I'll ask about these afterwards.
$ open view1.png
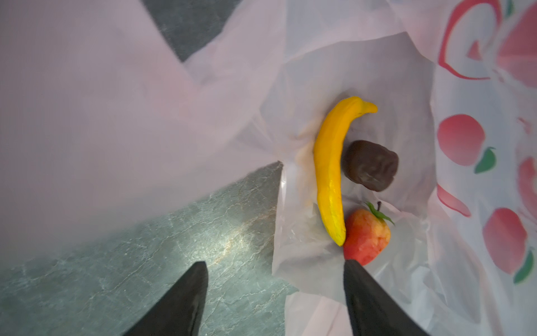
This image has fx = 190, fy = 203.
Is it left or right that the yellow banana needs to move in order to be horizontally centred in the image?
Left
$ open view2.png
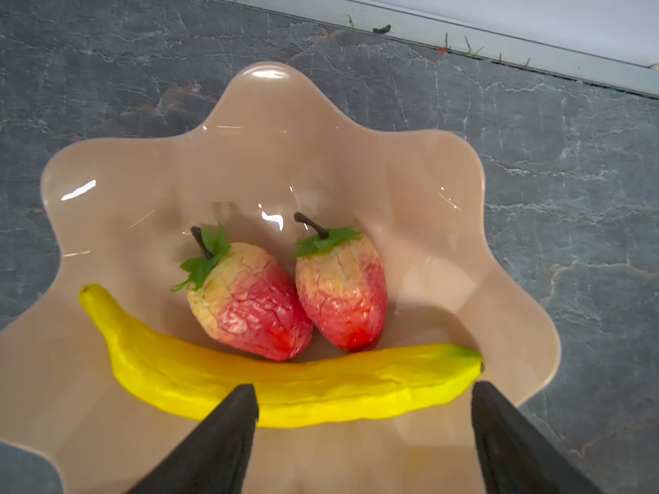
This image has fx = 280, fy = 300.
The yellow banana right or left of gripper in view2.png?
Left
